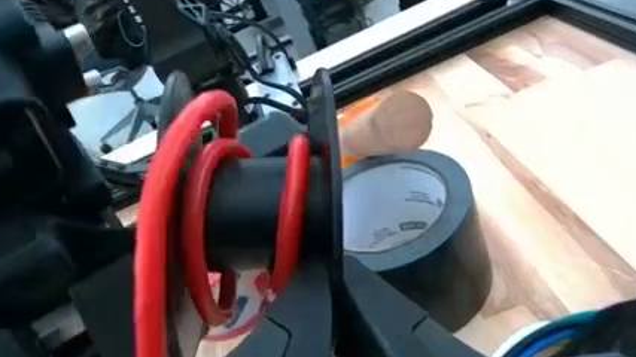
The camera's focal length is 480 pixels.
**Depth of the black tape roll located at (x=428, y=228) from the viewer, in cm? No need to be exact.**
27

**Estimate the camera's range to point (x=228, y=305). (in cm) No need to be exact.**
12

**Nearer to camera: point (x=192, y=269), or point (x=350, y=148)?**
point (x=192, y=269)

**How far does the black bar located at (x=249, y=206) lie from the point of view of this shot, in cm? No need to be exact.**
11

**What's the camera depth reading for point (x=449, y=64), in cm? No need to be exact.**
55

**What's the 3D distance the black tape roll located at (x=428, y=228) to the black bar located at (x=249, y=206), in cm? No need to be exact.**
18

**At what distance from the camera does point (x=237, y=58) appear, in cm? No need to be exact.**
51

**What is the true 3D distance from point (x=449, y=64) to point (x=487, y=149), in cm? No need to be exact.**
17

